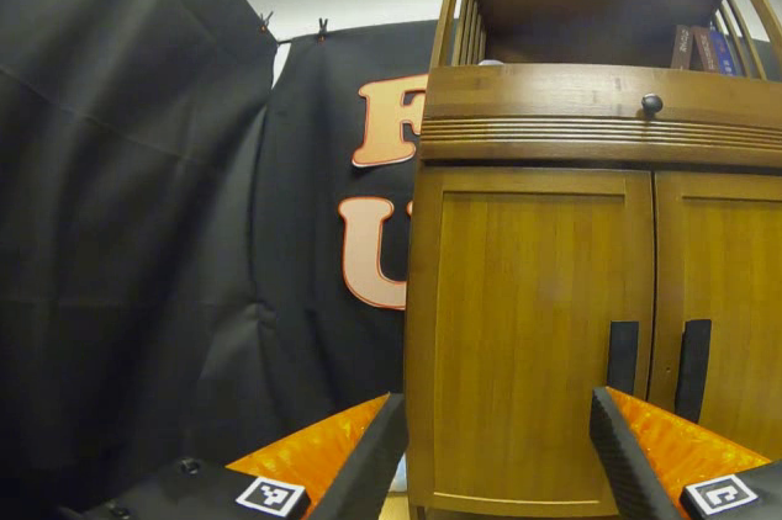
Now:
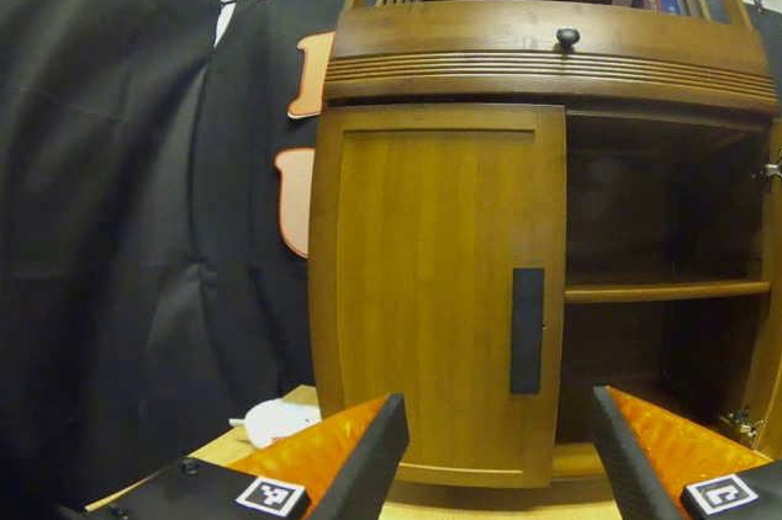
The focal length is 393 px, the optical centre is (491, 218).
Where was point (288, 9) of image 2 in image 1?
[345, 53]
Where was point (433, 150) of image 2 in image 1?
[532, 212]
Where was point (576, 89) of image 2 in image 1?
[661, 155]
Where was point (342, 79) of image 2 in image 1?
[438, 139]
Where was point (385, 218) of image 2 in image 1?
[486, 276]
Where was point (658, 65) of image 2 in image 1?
[730, 130]
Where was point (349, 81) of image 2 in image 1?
[446, 142]
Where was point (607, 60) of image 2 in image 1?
[686, 127]
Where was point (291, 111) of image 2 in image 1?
[355, 159]
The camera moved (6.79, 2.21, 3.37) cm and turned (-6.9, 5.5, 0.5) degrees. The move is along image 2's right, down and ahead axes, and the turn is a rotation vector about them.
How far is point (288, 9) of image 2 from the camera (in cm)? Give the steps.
Match in image 1: (345, 53)
Lens distortion: too large to triangulate
Depth ≈ 98.1 cm
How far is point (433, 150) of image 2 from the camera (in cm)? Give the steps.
Match in image 1: (532, 212)
Lens distortion: too large to triangulate
Depth ≈ 43.0 cm
